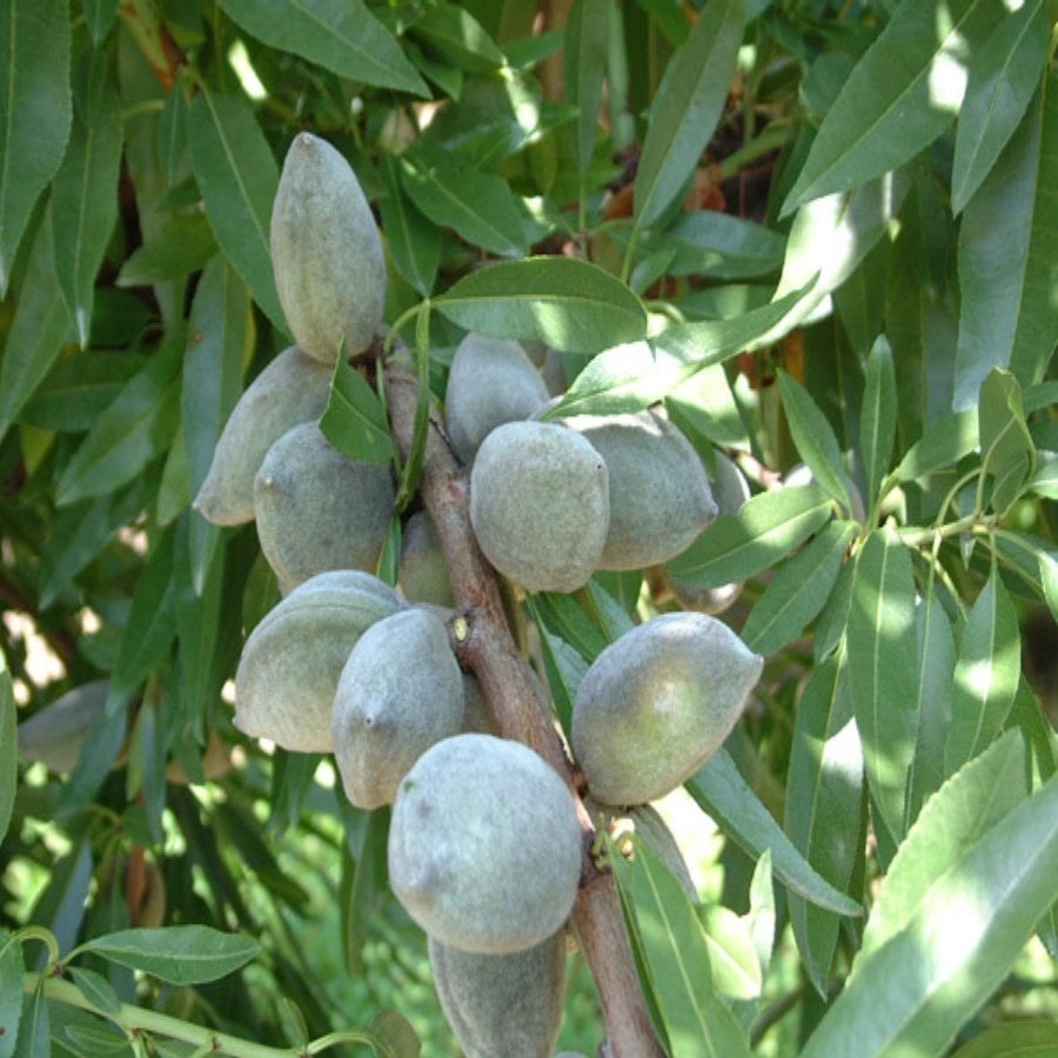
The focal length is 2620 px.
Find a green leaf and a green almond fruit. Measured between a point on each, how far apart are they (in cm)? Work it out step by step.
Green leaf: at (824, 807), depth: about 54.3 cm
Green almond fruit: at (327, 253), depth: about 48.4 cm
Offset across the image: about 14.6 cm
Depth offset = 54.3 - 48.4 = 5.9 cm
Distance = sqrt(offset across the image^2 + depth offset^2) = sqrt(14.6^2 + 5.9^2) = 15.7 cm
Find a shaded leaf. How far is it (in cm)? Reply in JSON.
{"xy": [885, 668], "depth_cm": 51.0}
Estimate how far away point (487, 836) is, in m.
0.392
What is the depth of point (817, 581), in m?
0.551
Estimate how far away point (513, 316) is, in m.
0.497
